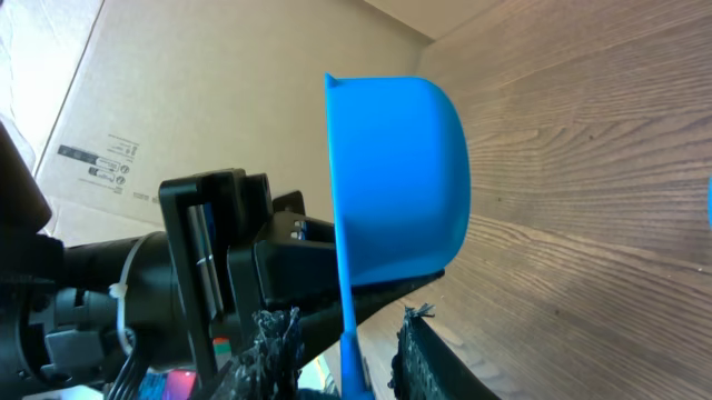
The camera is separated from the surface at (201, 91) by 73 cm.
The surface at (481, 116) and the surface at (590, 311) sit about 33 cm from each other.
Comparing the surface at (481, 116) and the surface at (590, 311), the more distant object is the surface at (481, 116).
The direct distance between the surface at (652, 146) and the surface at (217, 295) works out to 37 cm.
